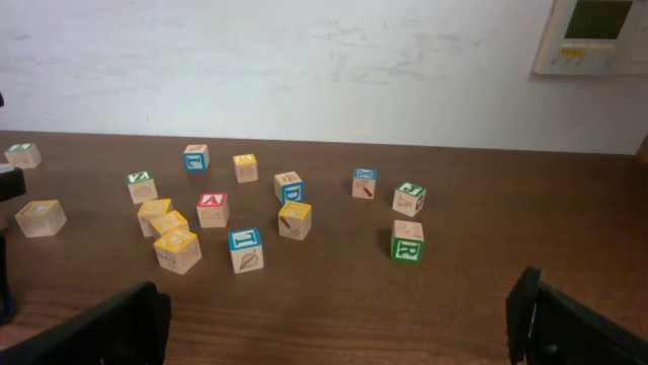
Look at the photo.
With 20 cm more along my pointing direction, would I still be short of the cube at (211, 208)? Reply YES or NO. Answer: YES
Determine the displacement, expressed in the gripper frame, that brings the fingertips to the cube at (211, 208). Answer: 13.0 cm to the left, 11.6 cm down, 26.3 cm forward
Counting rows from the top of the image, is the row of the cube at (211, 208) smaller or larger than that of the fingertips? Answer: smaller
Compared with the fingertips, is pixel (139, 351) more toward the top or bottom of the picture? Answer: bottom
